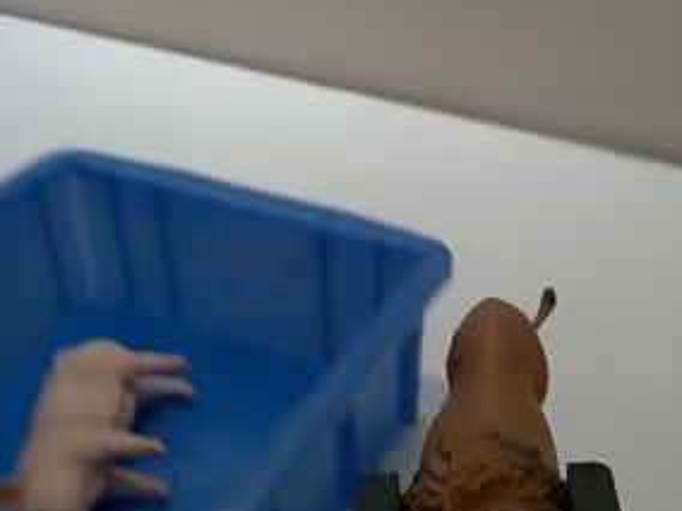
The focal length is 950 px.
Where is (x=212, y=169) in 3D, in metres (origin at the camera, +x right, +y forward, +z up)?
(-0.069, 0.535, 0.048)

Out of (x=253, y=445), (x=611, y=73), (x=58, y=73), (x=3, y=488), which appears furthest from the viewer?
(x=58, y=73)

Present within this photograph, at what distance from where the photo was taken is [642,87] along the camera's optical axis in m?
0.532

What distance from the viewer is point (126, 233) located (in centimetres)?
40.3

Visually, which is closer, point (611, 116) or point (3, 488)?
point (3, 488)

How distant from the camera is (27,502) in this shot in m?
0.304

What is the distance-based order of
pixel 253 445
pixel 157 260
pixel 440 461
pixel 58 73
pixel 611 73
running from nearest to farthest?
pixel 440 461, pixel 253 445, pixel 157 260, pixel 611 73, pixel 58 73

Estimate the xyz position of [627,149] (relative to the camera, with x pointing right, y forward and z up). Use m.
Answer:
(0.173, 0.553, 0.064)

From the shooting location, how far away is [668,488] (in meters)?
0.334

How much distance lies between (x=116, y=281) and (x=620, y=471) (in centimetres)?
22.4

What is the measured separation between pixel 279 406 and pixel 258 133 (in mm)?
237

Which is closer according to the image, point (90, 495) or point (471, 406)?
point (471, 406)

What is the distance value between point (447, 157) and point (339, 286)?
0.198 meters

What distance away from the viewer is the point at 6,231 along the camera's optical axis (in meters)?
0.378

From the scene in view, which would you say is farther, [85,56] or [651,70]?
[85,56]

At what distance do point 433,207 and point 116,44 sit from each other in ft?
0.967

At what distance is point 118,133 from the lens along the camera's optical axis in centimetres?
57.0

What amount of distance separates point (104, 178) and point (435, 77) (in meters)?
0.265

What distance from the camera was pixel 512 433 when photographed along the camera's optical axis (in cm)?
16.8

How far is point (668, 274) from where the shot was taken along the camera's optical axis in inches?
17.42

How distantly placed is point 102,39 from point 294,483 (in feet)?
1.597

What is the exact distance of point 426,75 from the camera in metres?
0.595

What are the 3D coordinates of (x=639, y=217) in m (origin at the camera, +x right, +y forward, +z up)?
(0.157, 0.484, 0.020)
